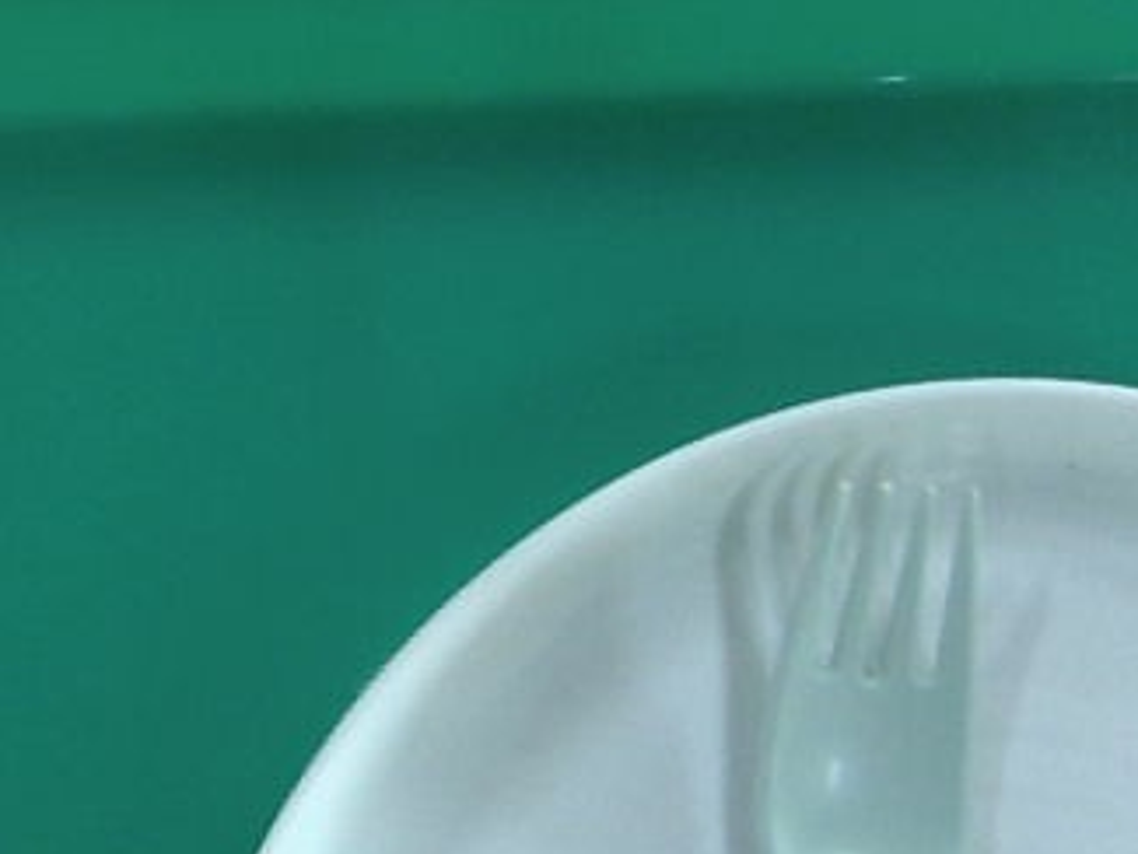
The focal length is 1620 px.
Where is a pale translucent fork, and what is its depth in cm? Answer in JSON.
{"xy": [859, 806], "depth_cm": 19.2}
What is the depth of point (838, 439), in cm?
18.4
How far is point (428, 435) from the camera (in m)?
0.203
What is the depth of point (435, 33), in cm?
19.3
